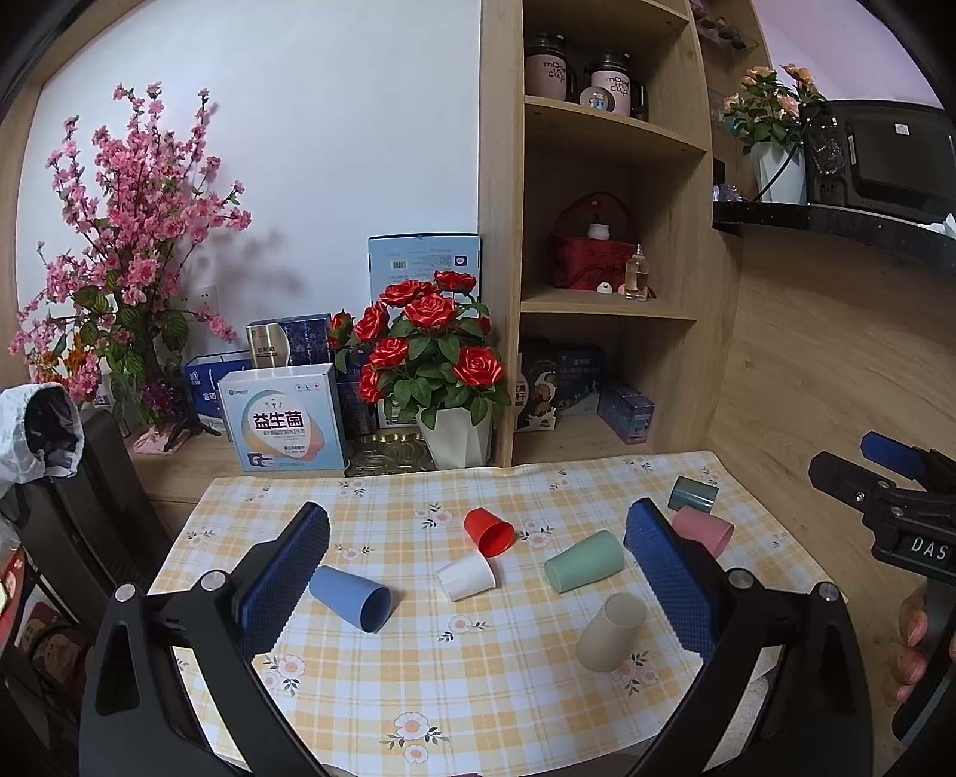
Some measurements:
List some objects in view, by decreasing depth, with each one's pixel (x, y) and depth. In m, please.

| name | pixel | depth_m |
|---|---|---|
| white blue box | [581, 367] | 1.001 |
| white blue box | [204, 373] | 0.842 |
| white blue box | [395, 259] | 0.825 |
| red gift basket | [578, 263] | 0.812 |
| white blue box | [279, 419] | 0.728 |
| red rose potted plant | [429, 357] | 0.608 |
| red cup | [492, 535] | 0.578 |
| red cup | [714, 532] | 0.484 |
| green cup | [599, 556] | 0.470 |
| white cup | [471, 574] | 0.457 |
| blue cup | [365, 604] | 0.430 |
| beige cup | [610, 638] | 0.326 |

